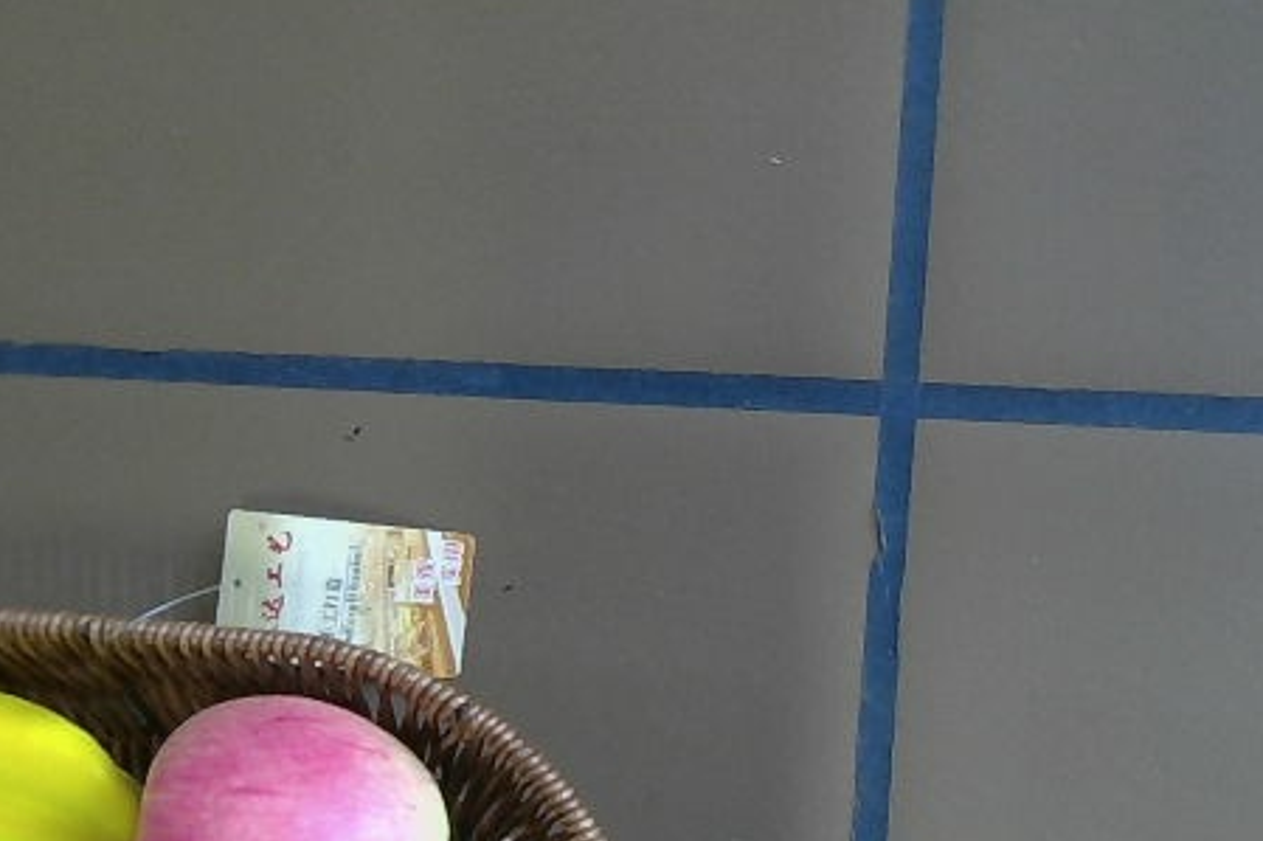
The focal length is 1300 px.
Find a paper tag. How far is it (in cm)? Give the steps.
Pixel: (344, 586)
Edges: (219, 574), (468, 607)
Size in pixels = √((468 - 219)² + (607 - 574)²) = 251 px
Physical size ≈ 7.2 cm
Depth = focal length · physical size / size in pixels = 1300 · 7.2 / 251 = 37.3 cm
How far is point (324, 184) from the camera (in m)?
0.382
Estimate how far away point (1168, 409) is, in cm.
35.5
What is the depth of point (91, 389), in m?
0.391
